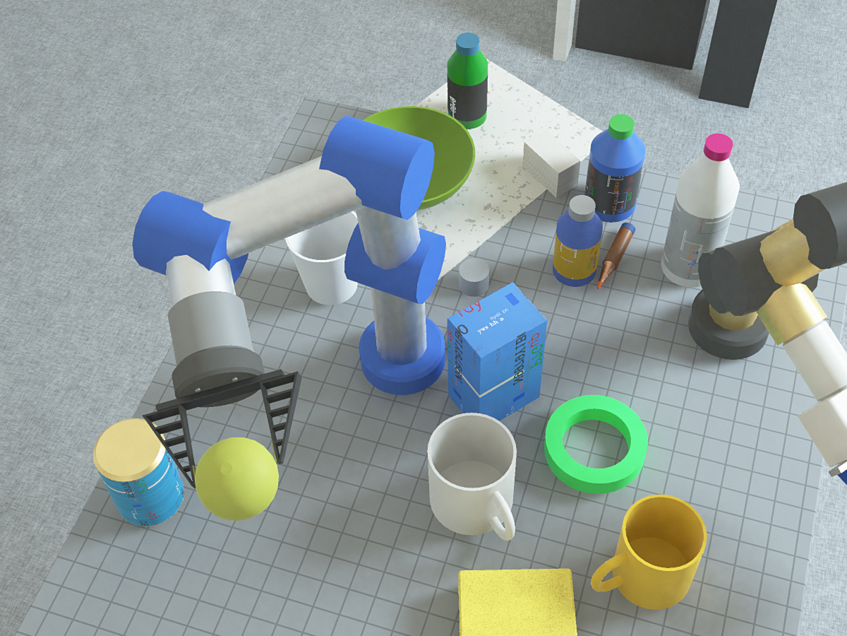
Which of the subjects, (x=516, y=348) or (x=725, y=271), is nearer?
(x=725, y=271)

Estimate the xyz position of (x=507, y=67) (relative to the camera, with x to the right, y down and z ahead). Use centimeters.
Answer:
(21.3, -63.1, 298.6)

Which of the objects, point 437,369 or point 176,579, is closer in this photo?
point 176,579

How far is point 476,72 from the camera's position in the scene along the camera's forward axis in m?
1.538

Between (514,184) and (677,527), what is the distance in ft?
1.756

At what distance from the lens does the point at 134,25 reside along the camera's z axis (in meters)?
3.118

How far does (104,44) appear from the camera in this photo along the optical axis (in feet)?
10.090

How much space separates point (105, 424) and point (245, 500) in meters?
1.500

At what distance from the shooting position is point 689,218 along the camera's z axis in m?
1.355

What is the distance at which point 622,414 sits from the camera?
4.319ft

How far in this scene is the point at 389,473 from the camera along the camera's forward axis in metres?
1.307

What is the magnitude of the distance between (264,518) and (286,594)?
93 millimetres

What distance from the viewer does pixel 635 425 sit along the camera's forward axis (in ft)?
4.290

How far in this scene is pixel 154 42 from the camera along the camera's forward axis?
3077 millimetres

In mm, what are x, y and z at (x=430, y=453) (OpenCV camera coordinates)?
(8, 139, 1218)

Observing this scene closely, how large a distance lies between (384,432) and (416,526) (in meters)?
0.122

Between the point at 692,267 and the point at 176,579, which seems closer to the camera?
the point at 176,579
